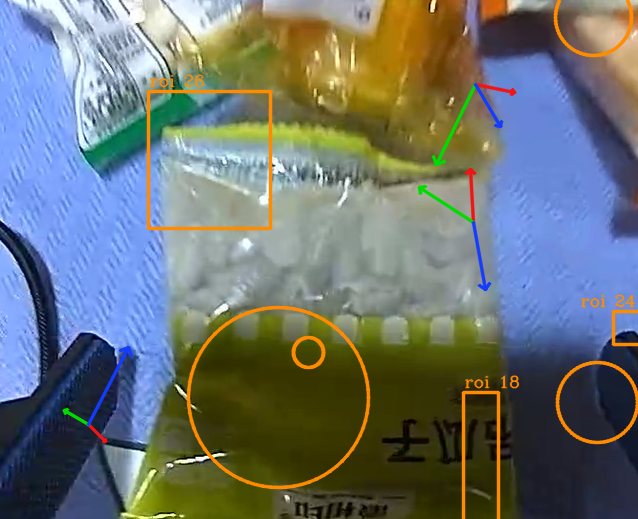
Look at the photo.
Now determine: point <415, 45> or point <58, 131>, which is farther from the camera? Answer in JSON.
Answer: {"value": "point <58, 131>"}
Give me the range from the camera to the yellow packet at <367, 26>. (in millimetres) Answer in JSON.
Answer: {"value_mm": 115}
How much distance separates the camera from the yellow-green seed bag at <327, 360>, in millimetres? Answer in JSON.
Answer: {"value_mm": 111}
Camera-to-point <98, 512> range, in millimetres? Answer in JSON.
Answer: {"value_mm": 117}
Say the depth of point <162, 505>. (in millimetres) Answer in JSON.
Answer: {"value_mm": 105}
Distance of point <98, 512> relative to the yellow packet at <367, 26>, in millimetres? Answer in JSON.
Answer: {"value_mm": 121}
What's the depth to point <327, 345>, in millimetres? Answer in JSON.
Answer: {"value_mm": 112}
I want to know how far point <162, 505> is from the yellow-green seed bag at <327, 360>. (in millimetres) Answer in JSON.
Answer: {"value_mm": 43}
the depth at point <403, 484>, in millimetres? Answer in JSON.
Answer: {"value_mm": 104}
